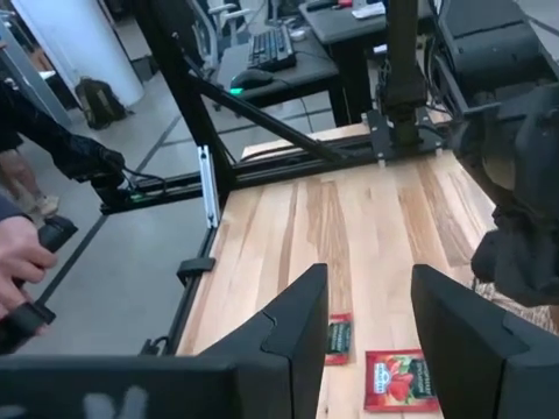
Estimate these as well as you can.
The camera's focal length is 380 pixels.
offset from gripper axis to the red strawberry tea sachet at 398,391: right by 5.4 cm, down by 24.7 cm
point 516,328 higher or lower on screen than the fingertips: lower
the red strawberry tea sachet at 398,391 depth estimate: 37.8 cm
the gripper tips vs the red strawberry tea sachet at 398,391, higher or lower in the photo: higher
